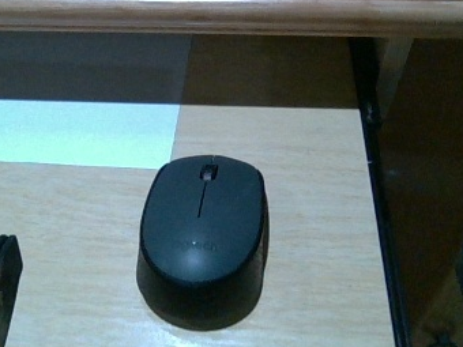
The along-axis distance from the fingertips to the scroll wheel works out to 16 cm.
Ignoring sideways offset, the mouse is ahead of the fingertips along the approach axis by 12 cm.
